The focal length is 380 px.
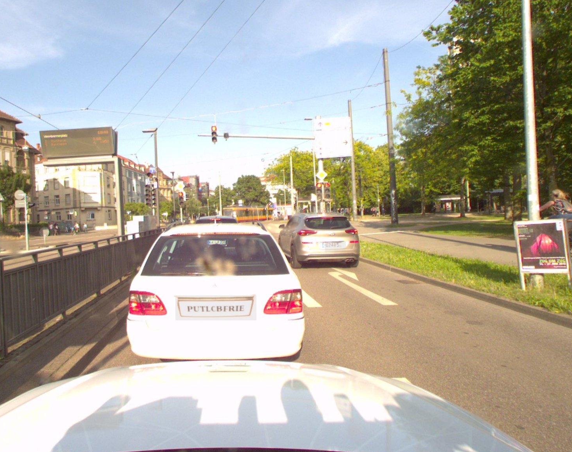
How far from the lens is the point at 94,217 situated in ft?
230

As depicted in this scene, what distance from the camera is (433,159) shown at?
921 inches

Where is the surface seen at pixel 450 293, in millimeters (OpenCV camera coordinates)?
(3028, 1268, 8044)

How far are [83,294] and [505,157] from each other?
16410 millimetres

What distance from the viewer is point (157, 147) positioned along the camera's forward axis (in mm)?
13359

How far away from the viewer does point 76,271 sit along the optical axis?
16.8ft

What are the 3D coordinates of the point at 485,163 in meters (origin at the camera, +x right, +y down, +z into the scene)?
(8.16, -2.67, 17.98)

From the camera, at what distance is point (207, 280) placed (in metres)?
3.36

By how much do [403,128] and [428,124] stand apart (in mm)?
1689

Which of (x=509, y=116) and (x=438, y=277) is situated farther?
(x=509, y=116)

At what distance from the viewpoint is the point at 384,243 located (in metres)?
17.2

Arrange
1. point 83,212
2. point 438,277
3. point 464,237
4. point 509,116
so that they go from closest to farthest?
point 438,277, point 509,116, point 464,237, point 83,212

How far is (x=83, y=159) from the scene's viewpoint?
7.94 meters

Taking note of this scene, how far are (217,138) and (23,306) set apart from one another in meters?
15.9

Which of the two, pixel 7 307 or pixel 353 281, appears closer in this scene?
pixel 7 307

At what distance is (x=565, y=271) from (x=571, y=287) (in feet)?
4.33

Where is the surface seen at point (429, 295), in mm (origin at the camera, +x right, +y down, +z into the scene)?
(2580, 1278, 7830)

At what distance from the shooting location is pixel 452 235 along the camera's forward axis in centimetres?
1906

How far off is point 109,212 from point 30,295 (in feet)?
253

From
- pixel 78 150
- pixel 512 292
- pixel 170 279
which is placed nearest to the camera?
pixel 170 279

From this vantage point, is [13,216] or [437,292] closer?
[437,292]

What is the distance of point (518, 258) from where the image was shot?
7.48 meters

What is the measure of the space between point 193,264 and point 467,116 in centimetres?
1467
